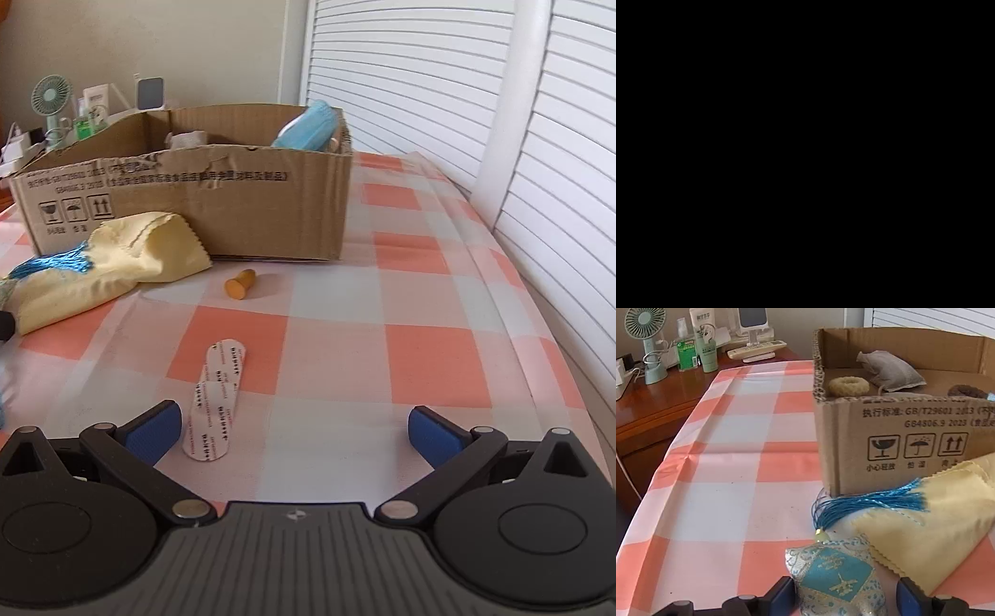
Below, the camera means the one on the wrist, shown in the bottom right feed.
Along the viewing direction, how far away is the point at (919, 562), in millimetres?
It's 157 millimetres away.
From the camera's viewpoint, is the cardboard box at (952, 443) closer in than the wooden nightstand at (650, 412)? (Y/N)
Y
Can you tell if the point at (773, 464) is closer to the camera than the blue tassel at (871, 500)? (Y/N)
N
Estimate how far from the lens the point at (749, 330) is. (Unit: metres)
The point at (749, 330) sits about 0.647 metres away.
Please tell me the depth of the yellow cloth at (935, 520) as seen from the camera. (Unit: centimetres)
Roughly 18.2 centimetres from the viewpoint.
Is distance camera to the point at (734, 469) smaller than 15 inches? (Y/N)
Y
